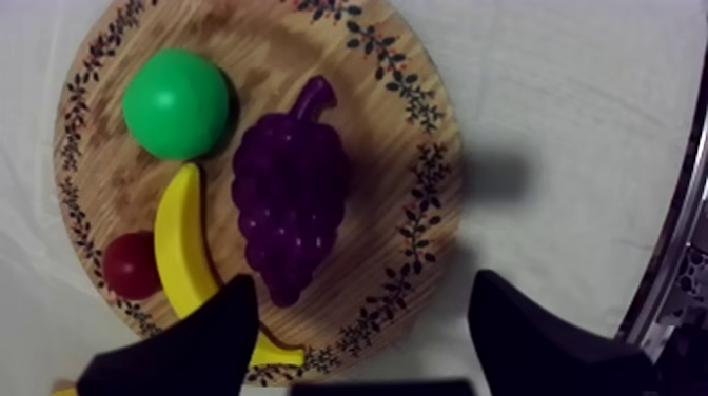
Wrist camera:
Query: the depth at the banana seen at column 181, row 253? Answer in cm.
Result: 25.1
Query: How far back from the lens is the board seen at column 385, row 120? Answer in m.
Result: 0.241
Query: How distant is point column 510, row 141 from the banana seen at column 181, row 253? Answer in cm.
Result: 22.4
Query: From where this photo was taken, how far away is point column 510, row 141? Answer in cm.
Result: 24.0
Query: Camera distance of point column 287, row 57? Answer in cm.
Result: 24.6
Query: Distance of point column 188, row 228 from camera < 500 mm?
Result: Yes
